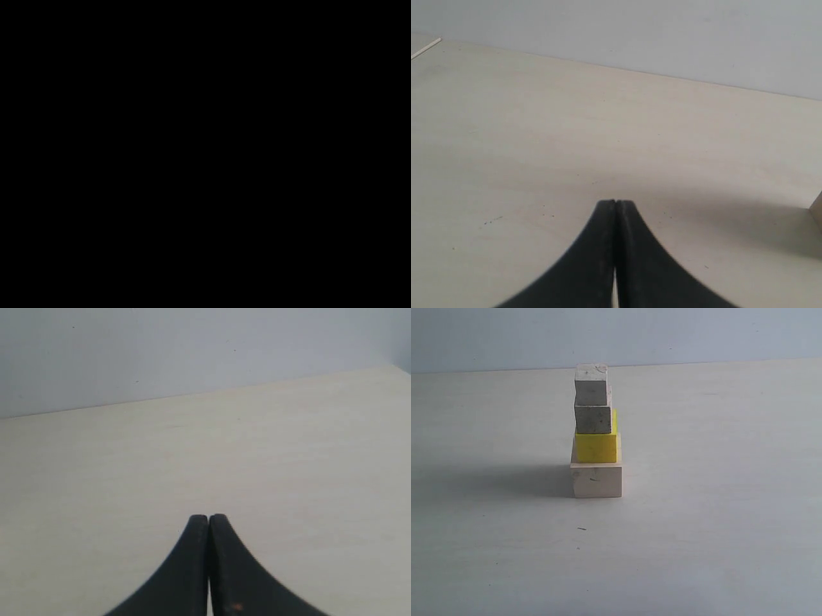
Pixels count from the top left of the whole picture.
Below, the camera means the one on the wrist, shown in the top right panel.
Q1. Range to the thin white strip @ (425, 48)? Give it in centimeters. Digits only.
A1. 61.0

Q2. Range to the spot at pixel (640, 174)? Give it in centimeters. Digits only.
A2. 40.3

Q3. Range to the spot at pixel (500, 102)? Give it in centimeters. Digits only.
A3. 49.6

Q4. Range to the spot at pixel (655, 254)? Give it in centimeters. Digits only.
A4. 8.0

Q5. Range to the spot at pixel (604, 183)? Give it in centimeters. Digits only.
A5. 38.2

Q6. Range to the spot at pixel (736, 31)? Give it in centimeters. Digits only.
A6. 60.8

